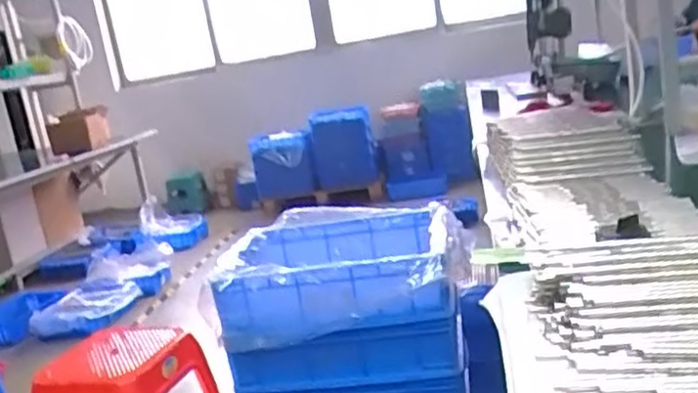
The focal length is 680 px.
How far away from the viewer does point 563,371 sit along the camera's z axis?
619 millimetres

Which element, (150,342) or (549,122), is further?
(150,342)

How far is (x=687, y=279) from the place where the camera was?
645mm

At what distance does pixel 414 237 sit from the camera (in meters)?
1.37

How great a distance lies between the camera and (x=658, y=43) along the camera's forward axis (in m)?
2.09

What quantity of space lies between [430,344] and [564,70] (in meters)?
1.35

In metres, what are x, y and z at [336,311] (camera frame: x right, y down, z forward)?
(-0.021, 0.195, 1.154)

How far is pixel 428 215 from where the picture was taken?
4.373ft

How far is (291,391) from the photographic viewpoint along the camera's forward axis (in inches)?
46.91

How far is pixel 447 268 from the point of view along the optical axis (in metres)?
1.09

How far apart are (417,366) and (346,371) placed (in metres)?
0.12

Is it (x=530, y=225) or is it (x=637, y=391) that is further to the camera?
(x=530, y=225)

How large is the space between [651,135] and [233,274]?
35.12 inches

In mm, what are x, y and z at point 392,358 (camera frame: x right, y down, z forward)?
(74, 274, 1153)

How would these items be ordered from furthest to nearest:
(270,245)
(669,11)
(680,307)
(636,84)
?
(636,84)
(669,11)
(270,245)
(680,307)

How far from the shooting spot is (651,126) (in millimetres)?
1415

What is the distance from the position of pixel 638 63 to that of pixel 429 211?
1313 mm

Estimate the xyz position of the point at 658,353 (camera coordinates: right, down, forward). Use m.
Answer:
(0.260, 0.132, 0.573)

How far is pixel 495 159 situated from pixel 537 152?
0.936ft

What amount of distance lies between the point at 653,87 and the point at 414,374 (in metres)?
1.69

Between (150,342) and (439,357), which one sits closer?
(439,357)

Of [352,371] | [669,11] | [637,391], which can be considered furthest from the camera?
[669,11]

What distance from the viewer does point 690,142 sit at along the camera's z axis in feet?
4.67
